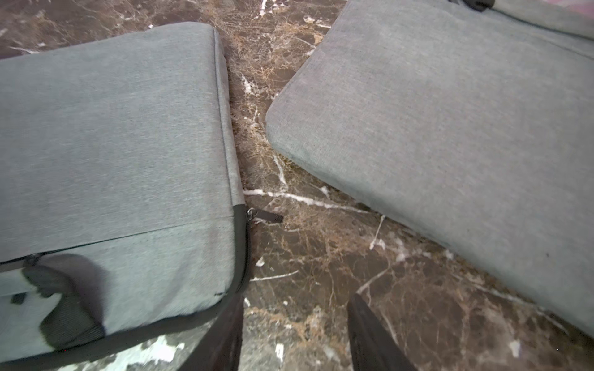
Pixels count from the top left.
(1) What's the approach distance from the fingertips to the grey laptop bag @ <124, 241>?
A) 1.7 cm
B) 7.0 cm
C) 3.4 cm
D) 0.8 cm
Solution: B)
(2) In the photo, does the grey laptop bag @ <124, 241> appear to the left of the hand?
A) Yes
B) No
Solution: A)
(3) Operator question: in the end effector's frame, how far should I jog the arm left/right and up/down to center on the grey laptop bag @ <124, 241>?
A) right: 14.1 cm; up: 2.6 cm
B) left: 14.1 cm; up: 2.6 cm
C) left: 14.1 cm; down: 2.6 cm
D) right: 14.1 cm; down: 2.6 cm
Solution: C)
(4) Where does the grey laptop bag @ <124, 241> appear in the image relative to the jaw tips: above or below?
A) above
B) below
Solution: A)
